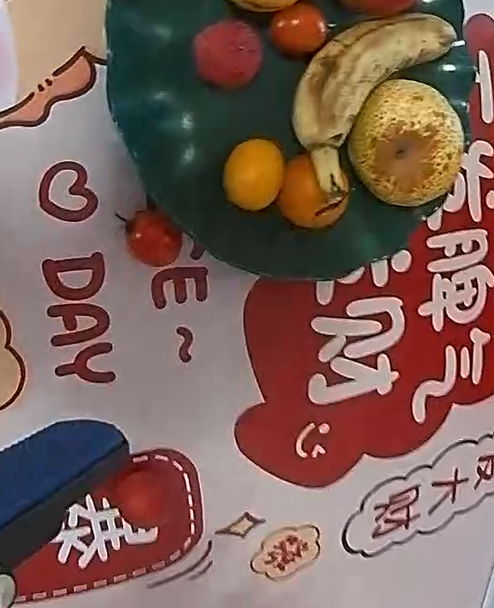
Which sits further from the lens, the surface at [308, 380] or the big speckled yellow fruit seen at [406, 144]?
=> surface at [308, 380]
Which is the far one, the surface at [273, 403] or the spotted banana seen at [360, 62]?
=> surface at [273, 403]
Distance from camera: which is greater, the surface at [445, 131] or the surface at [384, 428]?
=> surface at [384, 428]
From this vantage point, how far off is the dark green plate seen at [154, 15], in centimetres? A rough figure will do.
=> 25
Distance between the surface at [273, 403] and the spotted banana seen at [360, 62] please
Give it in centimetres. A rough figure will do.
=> 21
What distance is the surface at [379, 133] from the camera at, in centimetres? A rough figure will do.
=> 29
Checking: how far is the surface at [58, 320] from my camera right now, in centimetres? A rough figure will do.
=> 28
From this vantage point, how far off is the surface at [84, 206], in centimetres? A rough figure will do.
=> 28
